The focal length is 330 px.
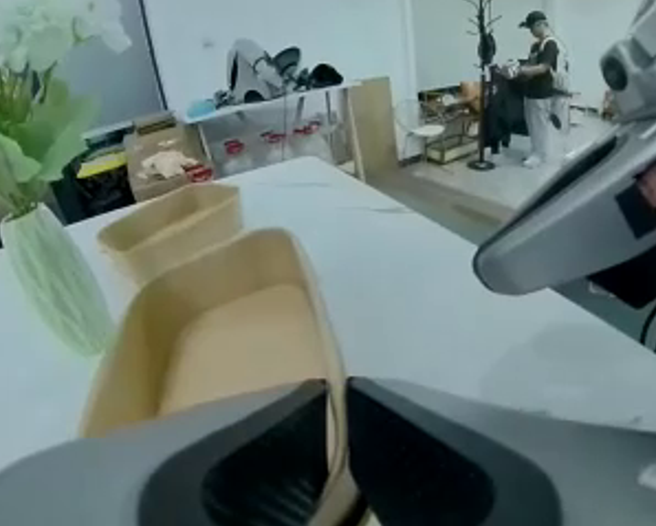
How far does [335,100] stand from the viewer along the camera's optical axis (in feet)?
8.34

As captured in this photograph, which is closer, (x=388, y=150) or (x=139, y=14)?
(x=139, y=14)

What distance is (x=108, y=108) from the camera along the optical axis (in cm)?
217.2

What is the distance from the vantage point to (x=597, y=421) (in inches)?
6.22

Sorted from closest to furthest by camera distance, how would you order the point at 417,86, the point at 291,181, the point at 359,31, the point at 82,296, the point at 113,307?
1. the point at 82,296
2. the point at 113,307
3. the point at 291,181
4. the point at 359,31
5. the point at 417,86

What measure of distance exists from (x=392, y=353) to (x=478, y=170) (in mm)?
3493

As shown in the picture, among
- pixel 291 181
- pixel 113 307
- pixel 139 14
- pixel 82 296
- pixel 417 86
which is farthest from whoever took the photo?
pixel 417 86

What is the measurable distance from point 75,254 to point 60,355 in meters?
0.11

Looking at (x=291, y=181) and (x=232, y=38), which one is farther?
(x=232, y=38)

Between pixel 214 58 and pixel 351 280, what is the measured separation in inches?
103.49

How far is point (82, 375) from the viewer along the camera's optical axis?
0.24 meters

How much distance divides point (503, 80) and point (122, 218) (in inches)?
144.11

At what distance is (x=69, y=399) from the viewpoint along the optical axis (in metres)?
0.22

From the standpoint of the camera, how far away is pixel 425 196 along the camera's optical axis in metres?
2.69

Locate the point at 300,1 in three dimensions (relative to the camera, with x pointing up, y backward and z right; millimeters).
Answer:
(2173, -2258, -235)

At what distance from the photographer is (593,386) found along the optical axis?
17.7 centimetres

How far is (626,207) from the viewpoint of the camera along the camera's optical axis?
93mm

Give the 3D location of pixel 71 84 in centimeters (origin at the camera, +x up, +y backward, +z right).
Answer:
(131.5, -194.8, -199.0)

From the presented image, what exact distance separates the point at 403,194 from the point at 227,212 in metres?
2.58

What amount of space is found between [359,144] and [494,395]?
10.339ft

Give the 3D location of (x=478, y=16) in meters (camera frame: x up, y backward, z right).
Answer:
(2.308, -2.476, 1.452)

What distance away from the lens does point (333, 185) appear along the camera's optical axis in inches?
19.92

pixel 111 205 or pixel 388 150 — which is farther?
pixel 388 150
